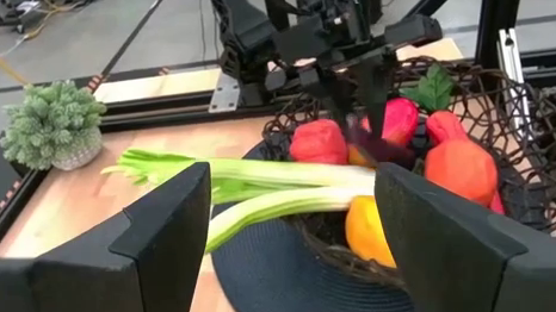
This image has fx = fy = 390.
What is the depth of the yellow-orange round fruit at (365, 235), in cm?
34.7
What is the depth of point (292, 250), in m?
0.441
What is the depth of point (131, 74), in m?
2.792
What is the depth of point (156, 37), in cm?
323.8
